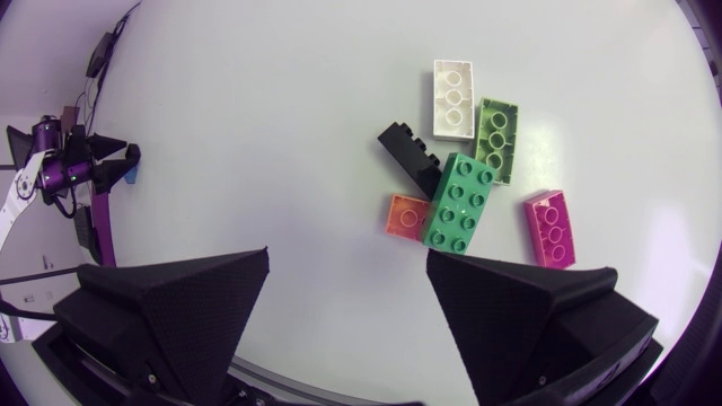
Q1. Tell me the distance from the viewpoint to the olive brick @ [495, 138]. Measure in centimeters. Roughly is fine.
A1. 17 centimeters

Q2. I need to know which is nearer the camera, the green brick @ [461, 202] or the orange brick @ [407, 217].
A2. the green brick

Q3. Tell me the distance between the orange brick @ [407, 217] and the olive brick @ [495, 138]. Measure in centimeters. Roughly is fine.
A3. 9 centimeters

